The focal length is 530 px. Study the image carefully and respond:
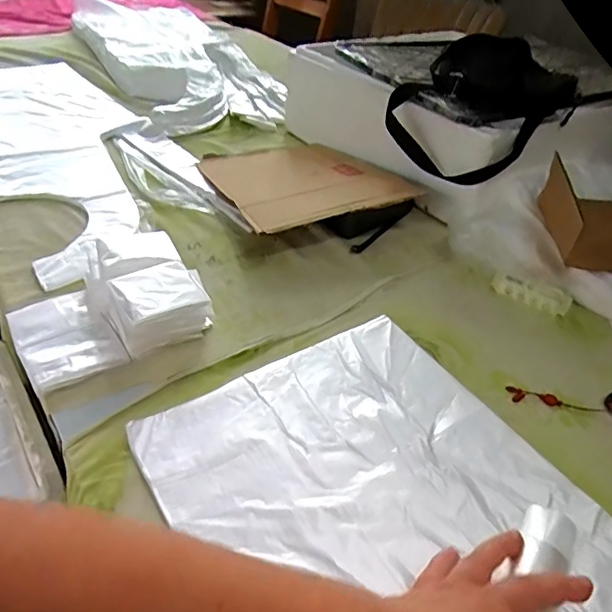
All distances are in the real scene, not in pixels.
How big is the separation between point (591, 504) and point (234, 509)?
300 mm

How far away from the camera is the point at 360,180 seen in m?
0.79

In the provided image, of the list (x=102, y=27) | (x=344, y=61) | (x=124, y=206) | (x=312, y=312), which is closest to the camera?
(x=312, y=312)

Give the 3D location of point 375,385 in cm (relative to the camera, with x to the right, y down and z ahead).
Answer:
(7.0, 8.1, 53.4)

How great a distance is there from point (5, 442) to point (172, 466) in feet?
0.66

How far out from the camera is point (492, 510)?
43.7cm

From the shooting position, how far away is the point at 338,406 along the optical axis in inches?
20.08

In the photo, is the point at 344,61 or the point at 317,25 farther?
the point at 317,25

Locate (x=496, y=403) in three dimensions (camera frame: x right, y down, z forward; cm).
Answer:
(19.3, 9.9, 53.7)

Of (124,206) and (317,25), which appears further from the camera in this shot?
(317,25)

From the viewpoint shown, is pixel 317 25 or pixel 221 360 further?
pixel 317 25

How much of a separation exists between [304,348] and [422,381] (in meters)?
0.13

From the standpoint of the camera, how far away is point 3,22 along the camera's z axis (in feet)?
5.08

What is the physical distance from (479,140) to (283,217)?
10.75 inches

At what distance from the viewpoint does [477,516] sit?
43.2 centimetres

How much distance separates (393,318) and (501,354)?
0.414ft

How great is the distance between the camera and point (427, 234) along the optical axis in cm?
76.9

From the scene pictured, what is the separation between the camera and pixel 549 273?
0.67 meters

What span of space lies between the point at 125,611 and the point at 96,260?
424 millimetres

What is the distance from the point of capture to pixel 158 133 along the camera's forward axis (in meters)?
0.98

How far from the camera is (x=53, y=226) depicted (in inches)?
29.10

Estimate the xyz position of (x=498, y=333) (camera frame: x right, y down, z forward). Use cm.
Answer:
(22.3, 3.1, 61.3)

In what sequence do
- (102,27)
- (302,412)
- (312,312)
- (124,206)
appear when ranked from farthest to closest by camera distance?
(102,27) → (124,206) → (312,312) → (302,412)
